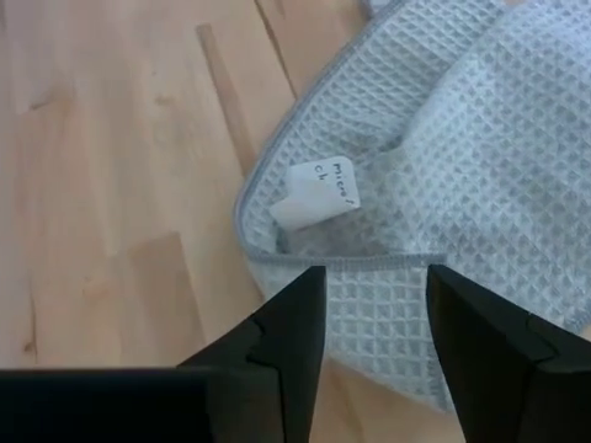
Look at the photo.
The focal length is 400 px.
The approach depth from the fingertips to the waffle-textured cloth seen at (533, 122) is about 11 cm.
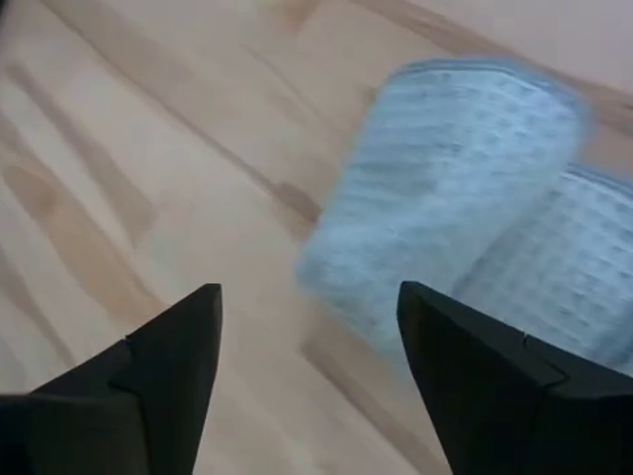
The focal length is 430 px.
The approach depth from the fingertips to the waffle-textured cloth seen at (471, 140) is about 4 cm.
